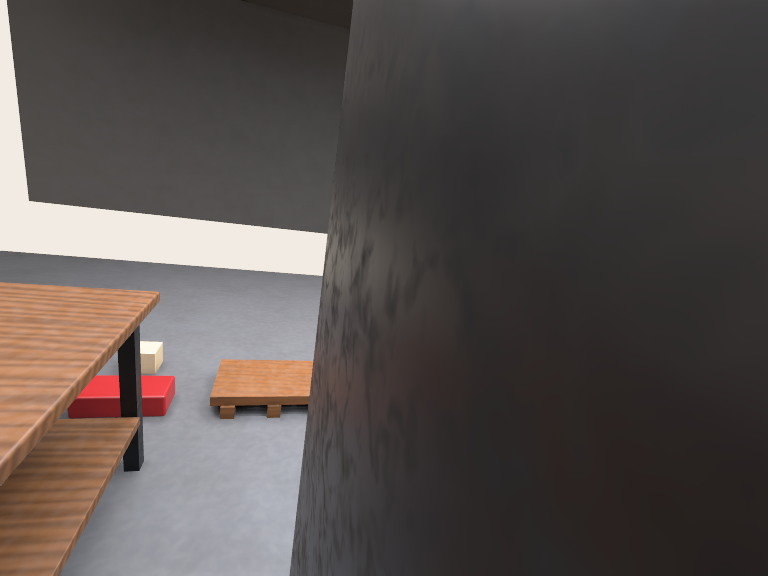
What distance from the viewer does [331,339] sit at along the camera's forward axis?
1.304ft

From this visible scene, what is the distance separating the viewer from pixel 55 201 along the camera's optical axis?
24.694ft

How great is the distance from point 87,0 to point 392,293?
9.808m

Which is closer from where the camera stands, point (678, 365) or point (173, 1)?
point (678, 365)

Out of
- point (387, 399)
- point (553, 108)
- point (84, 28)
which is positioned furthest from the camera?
point (84, 28)

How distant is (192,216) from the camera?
323.78 inches

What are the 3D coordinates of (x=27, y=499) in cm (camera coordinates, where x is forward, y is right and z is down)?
(127.2, -119.8, 71.1)

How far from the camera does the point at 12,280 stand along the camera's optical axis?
12.208ft

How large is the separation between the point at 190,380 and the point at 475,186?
2895mm

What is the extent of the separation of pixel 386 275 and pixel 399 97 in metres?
0.104

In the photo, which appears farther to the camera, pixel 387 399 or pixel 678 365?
pixel 387 399

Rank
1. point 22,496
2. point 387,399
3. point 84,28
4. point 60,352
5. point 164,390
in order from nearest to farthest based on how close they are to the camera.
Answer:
point 387,399 < point 60,352 < point 22,496 < point 164,390 < point 84,28

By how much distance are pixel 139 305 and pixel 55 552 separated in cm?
82.9

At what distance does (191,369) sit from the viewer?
2724mm

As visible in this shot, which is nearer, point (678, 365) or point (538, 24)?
point (678, 365)

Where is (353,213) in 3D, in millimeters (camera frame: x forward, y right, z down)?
(330, -27, -65)

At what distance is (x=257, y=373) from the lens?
2.550 metres

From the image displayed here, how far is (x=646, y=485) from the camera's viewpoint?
64 millimetres

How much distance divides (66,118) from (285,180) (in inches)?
161.49

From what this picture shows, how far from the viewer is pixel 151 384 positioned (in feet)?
7.415

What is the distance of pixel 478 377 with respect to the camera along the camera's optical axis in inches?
4.62

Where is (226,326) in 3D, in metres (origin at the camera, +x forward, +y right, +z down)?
(3.475, -1.446, 0.354)

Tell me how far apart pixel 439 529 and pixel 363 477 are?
0.370ft
